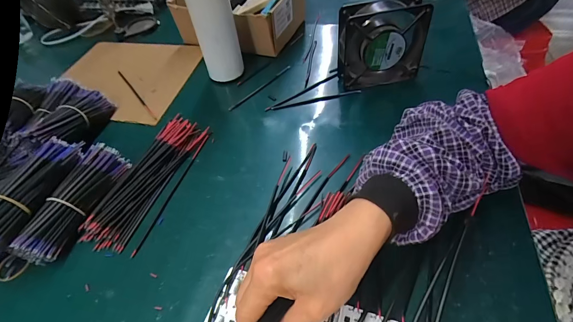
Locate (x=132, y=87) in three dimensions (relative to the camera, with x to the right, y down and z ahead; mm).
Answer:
(-273, -130, 553)

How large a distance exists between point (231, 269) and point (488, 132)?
0.922ft

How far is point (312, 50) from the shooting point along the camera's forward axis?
582mm

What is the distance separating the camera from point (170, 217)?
0.37 meters

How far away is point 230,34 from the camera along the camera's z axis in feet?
1.63

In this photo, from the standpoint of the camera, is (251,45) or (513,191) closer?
(513,191)

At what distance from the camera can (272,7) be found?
52.5 centimetres

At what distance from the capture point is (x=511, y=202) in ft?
1.07

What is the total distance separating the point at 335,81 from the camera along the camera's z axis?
20.53 inches

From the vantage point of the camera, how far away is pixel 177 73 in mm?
563

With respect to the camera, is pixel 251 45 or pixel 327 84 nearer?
pixel 327 84

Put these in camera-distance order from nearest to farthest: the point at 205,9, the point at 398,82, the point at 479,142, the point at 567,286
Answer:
the point at 479,142 < the point at 567,286 < the point at 205,9 < the point at 398,82

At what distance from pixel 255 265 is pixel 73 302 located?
0.707 ft

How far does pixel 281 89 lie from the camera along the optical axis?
1.703 ft

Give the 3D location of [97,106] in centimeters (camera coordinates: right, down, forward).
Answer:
(-29.3, -8.4, 48.4)

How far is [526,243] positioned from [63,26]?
3.039 ft

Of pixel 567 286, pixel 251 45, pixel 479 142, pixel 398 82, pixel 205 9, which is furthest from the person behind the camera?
pixel 251 45

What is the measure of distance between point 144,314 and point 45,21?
0.74 meters

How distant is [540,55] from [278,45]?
95.0 centimetres

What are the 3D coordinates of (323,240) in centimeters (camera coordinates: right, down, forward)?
(2.8, 6.1, 23.9)

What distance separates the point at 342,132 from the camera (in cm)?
44.1

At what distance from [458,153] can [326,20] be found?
1.564 ft

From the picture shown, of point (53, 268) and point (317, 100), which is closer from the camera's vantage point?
point (53, 268)
